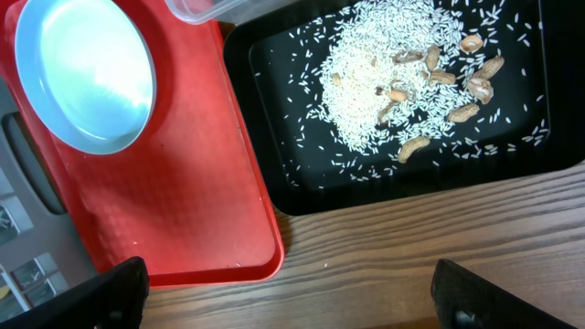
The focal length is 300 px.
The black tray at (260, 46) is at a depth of 29.4 centimeters.
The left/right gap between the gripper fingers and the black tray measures 3.0 centimeters to the left.
